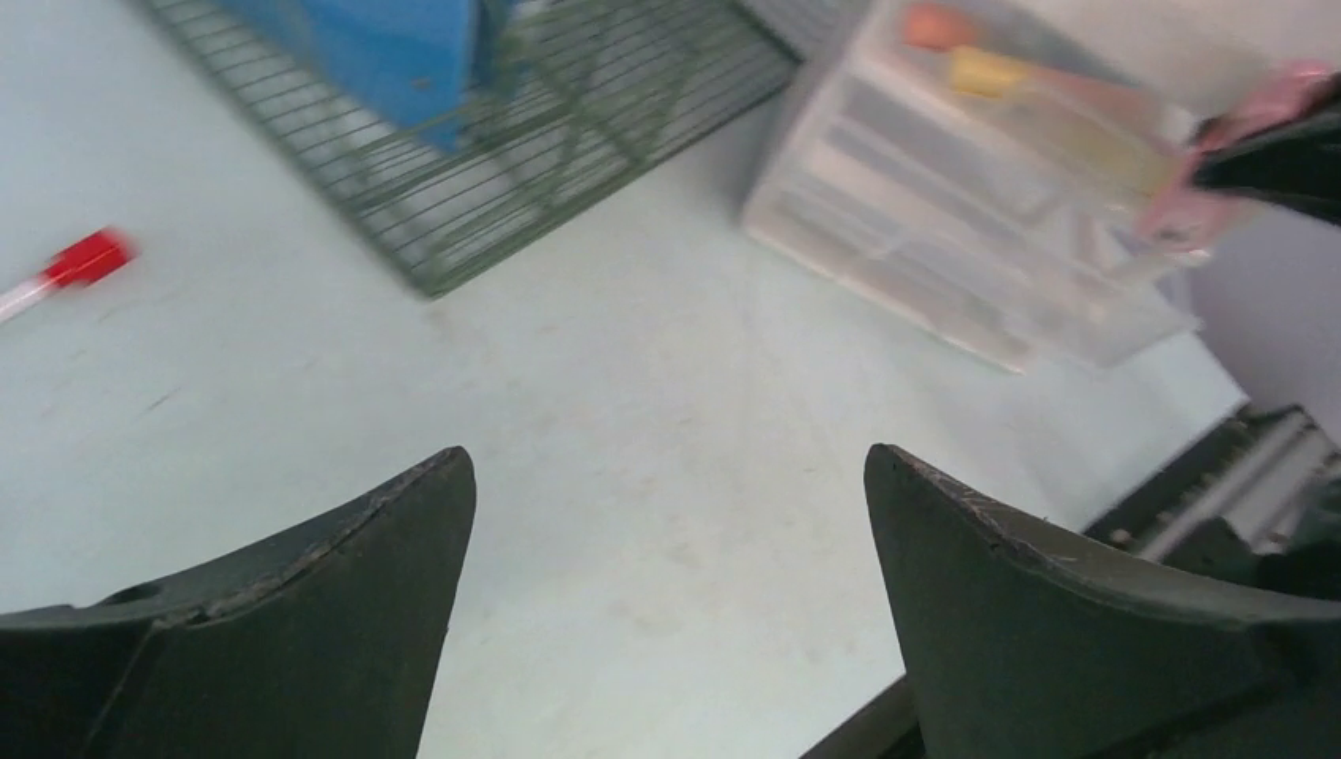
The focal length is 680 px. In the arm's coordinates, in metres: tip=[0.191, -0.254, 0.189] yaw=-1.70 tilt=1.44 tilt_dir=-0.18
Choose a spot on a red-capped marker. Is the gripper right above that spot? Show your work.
Red-capped marker: pixel (100, 253)
Spot straight below the gripper: (522, 626)
Gap right in the picture ≈ -0.201 m
Gap up in the picture ≈ 0.138 m
Picture right, in the arm's axes = (cos(yaw), sin(yaw)) = (cos(-1.70), sin(-1.70)) = (-0.129, -0.992)
Picture up, in the arm's axes = (-sin(yaw), cos(yaw)) = (0.992, -0.129)
Move = gap right × picture right + gap up × picture up = -0.201 × (-0.129, -0.992) + 0.138 × (0.992, -0.129) = (0.163, 0.182) m
New position = tip + move = (0.191, -0.254) + (0.163, 0.182) = (0.354, -0.072) m
Length of the move = √(0.163² + 0.182²) = 0.244 m
Lined up (within 0.02 m)? 0.244 ≥ 0.02, so no
